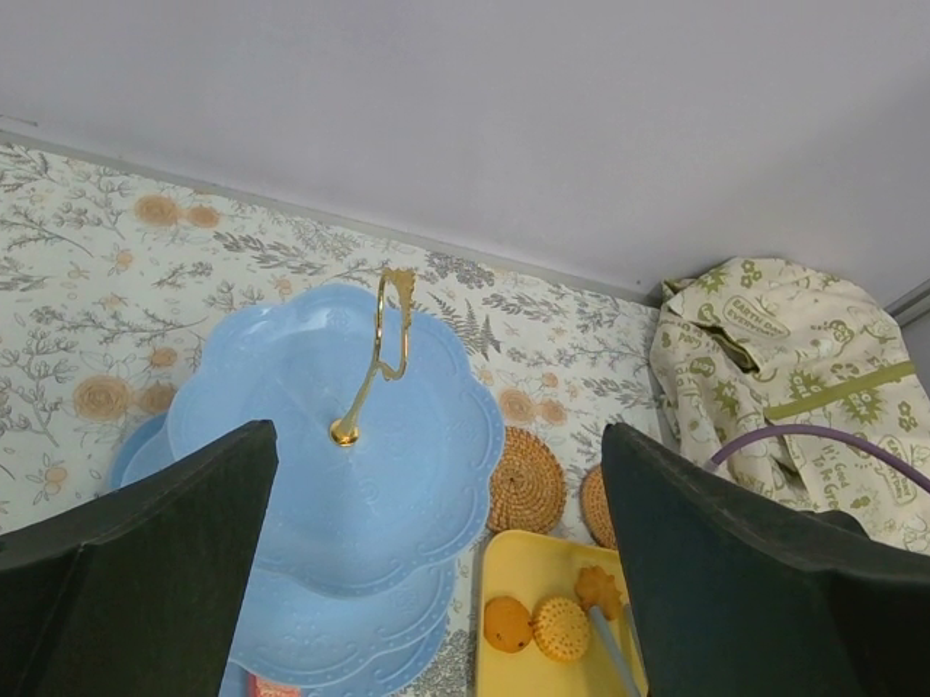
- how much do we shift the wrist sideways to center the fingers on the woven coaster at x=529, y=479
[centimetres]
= right: 7.5
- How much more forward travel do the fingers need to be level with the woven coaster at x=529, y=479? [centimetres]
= 19.7
